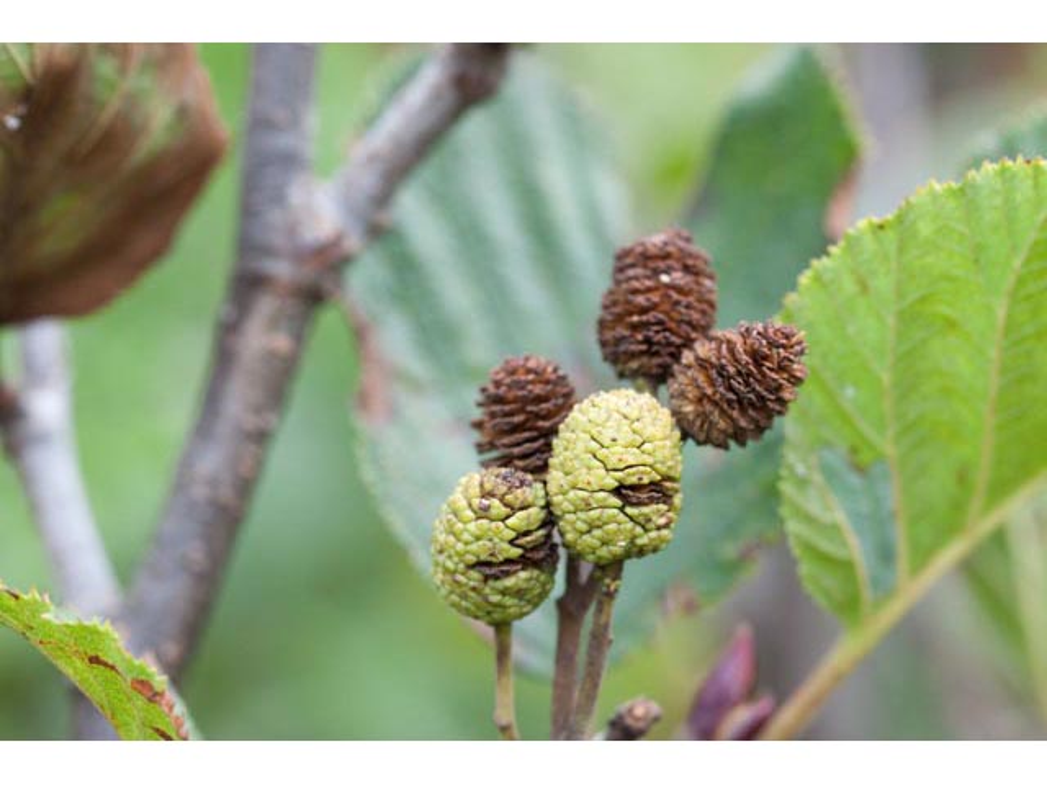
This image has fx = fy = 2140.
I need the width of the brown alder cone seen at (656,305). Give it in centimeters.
1.1 centimeters
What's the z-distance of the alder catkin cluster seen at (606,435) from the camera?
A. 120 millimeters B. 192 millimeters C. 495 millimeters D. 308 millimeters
B.
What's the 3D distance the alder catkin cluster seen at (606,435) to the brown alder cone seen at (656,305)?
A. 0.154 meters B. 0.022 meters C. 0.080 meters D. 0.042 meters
B.
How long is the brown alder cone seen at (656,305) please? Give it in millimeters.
15 millimeters
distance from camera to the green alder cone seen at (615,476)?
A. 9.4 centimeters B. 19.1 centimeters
B.
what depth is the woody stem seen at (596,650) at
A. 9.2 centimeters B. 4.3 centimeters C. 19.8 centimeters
C.
